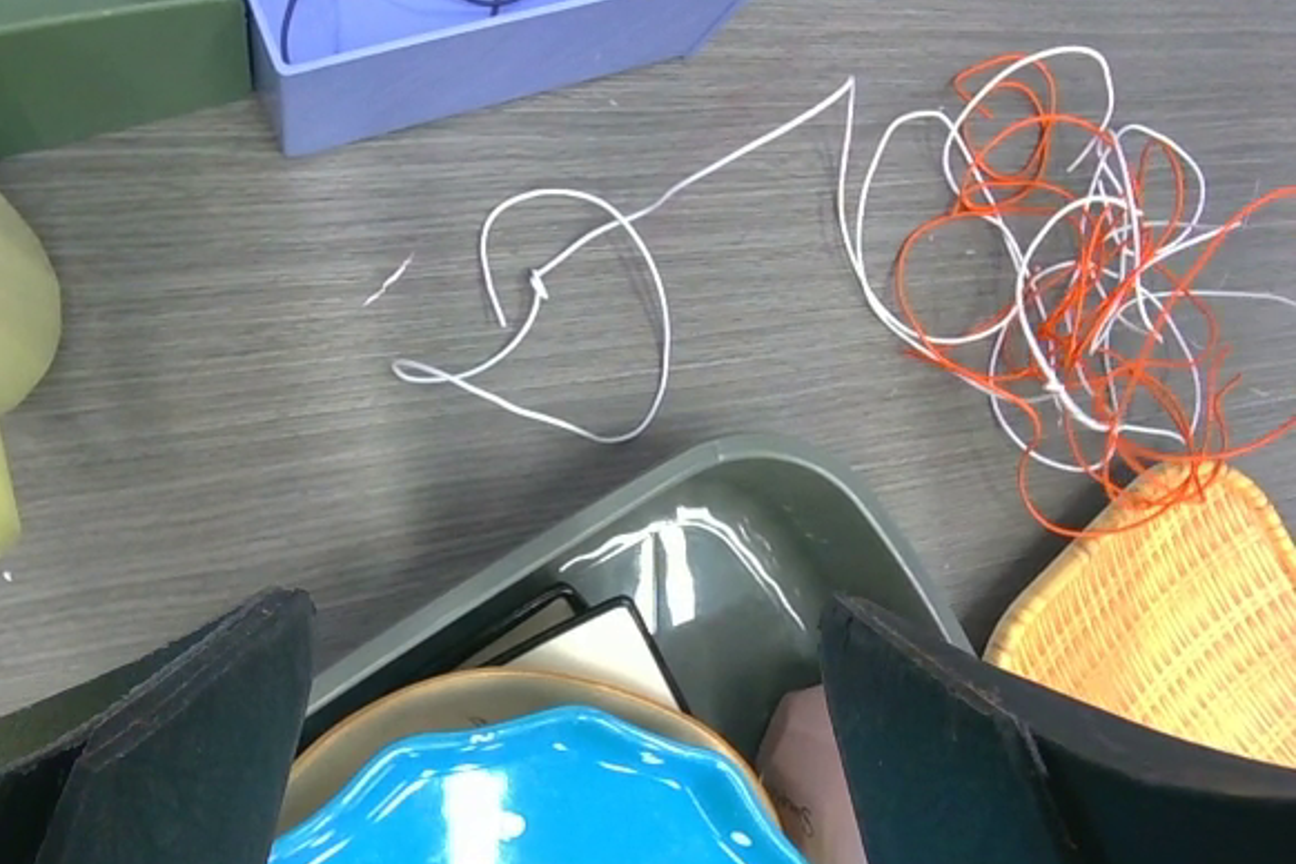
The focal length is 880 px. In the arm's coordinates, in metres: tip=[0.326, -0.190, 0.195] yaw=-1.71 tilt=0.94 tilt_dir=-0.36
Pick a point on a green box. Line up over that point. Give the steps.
Green box: at (45, 56)
Where the gripper would land: (425, 568)
Offset right in the image ~ -0.112 m
Offset up in the image ~ 0.141 m
Image right, in the arm's axes = (cos(yaw), sin(yaw)) = (cos(-1.71), sin(-1.71)) = (-0.139, -0.990)
Image up, in the arm's axes = (-sin(yaw), cos(yaw)) = (0.990, -0.139)
Move = offset right * image right + offset up * image up = -0.112 * (-0.139, -0.990) + 0.141 * (0.990, -0.139) = (0.155, 0.091) m
New position = tip + move = (0.326, -0.190) + (0.155, 0.091) = (0.481, -0.099) m
Distance to move = sqrt(0.155**2 + 0.091**2) = 0.180 m
Already lined up (within 0.02 m)? 0.180 >= 0.02, so no
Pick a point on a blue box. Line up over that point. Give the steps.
Blue box: at (388, 50)
Where the gripper would land: (425, 568)
Offset right in the image ~ -0.023 m
Offset up in the image ~ 0.147 m
Image right, in the arm's axes = (cos(yaw), sin(yaw)) = (cos(-1.71), sin(-1.71)) = (-0.139, -0.990)
Image up, in the arm's axes = (-sin(yaw), cos(yaw)) = (0.990, -0.139)
Move = offset right * image right + offset up * image up = -0.023 * (-0.139, -0.990) + 0.147 * (0.990, -0.139) = (0.149, 0.002) m
New position = tip + move = (0.326, -0.190) + (0.149, 0.002) = (0.475, -0.188) m
Distance to move = sqrt(0.149**2 + 0.002**2) = 0.149 m
Already lined up (within 0.02 m)? 0.149 >= 0.02, so no
